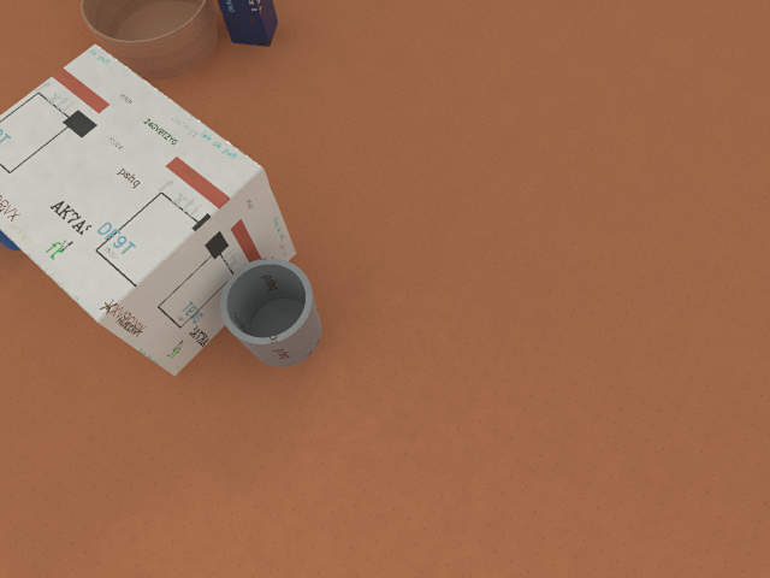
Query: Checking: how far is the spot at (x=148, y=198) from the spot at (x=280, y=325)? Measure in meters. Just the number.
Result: 0.106
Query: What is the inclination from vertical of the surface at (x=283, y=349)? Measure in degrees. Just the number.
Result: 2
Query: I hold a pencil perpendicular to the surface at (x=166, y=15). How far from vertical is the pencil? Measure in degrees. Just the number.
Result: 0
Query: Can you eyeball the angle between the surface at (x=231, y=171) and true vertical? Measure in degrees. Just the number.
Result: 90
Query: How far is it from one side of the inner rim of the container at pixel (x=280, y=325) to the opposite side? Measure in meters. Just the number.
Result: 0.041
